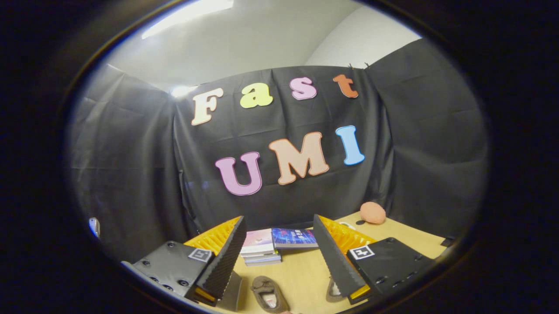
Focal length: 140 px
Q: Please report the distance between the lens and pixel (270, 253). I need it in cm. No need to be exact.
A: 48 centimetres
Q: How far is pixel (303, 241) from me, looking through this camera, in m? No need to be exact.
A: 0.52 metres
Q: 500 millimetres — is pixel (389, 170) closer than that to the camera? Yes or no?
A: no
